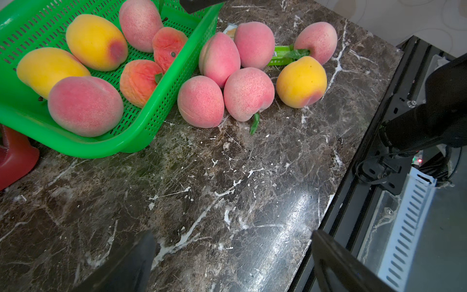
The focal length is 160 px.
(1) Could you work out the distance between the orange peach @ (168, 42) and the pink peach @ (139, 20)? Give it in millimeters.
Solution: 70mm
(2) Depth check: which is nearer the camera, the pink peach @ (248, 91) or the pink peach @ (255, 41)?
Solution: the pink peach @ (248, 91)
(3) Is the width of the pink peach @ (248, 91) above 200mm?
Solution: no
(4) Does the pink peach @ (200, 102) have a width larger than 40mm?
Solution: yes
